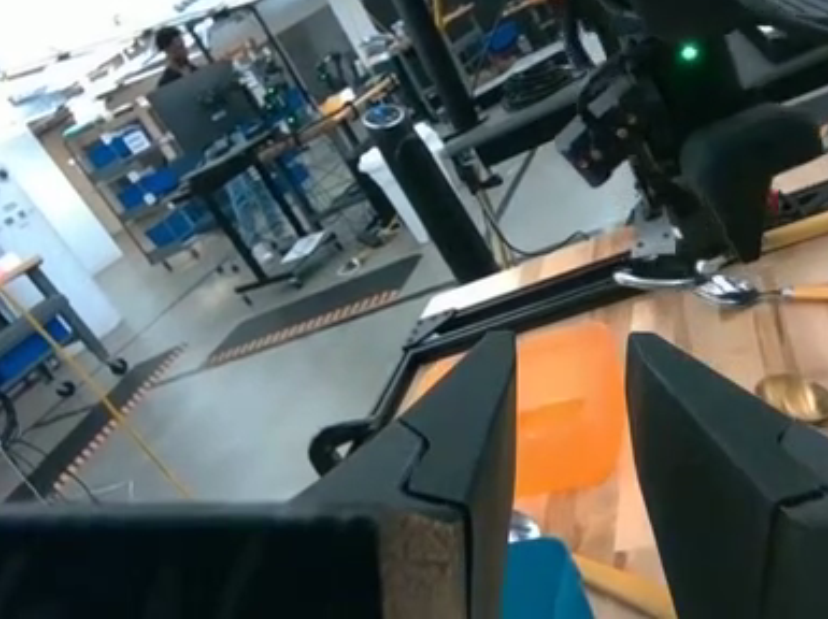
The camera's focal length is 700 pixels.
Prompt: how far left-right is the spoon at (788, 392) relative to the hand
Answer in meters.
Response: 0.186 to the right

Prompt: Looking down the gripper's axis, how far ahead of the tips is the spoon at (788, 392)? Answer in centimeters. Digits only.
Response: 33.0

